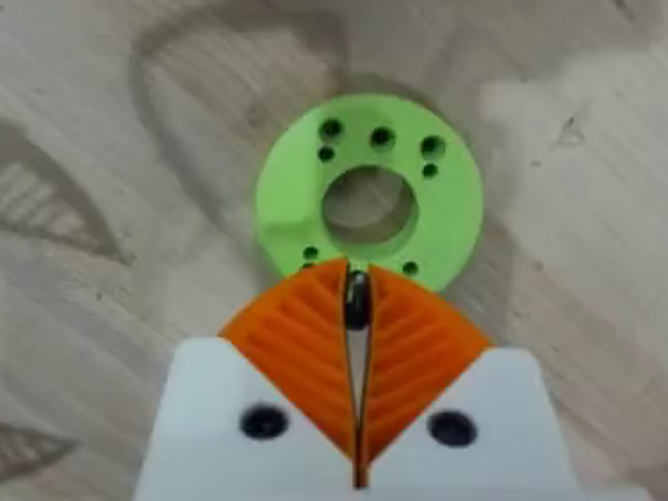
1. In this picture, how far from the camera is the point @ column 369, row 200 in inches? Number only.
10.2
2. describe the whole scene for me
The view looks down on a pale surface with wood-like grain, where a lime-green disc with a big central opening and several smaller holes is lying. Two orange ribbed gripper fingers on white mounts come in from the bottom and overlap the disc's near edge. Soft shadows fall across the surface, including some with a ribbed pattern on the left.
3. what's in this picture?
A gripper with orange ribbed fingers on white mounts is positioned at the edge of a lime-green ring-shaped part on a pale wood-look surface.
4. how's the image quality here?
It's soft and slightly blurry, with muted lighting and faint shadows.
